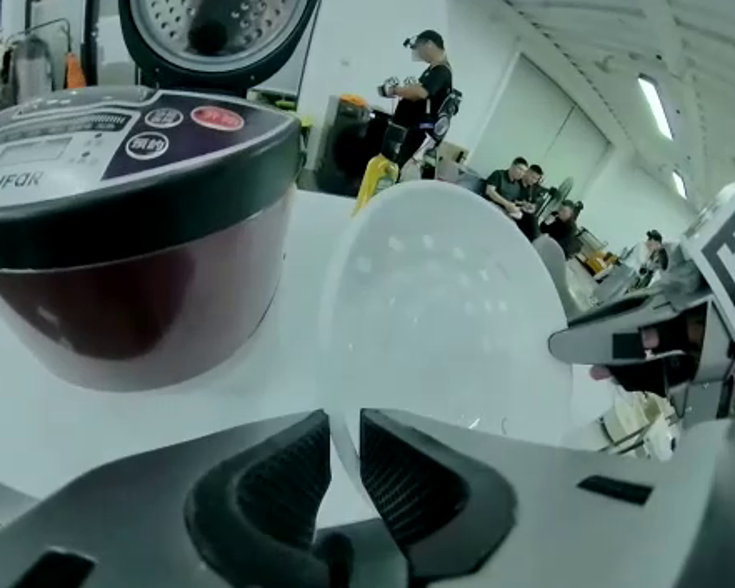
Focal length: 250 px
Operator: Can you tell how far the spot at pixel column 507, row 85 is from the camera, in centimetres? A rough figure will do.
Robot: 251 cm, roughly.
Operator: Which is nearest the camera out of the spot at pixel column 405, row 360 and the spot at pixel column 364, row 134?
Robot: The nearer one is the spot at pixel column 405, row 360.
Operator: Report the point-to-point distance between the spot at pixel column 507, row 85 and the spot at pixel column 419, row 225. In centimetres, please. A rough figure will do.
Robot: Roughly 399 cm.
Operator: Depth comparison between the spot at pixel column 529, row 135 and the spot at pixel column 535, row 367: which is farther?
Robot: The spot at pixel column 529, row 135 is the farther one.
